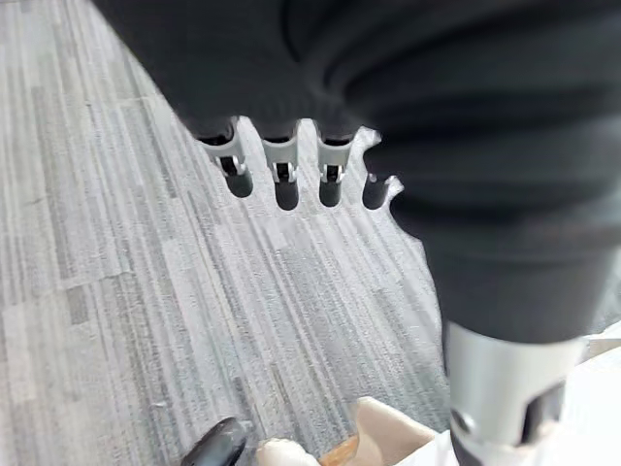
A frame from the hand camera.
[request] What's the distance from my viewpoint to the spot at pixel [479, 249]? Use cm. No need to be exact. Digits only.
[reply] 6
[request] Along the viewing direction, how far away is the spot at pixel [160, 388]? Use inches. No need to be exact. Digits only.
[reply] 21
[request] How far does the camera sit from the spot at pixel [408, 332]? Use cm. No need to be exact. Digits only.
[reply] 68
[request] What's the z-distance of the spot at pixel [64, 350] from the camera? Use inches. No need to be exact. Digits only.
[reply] 21
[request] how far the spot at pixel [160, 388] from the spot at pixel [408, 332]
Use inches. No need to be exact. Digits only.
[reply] 21
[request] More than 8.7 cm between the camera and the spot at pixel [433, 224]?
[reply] No.
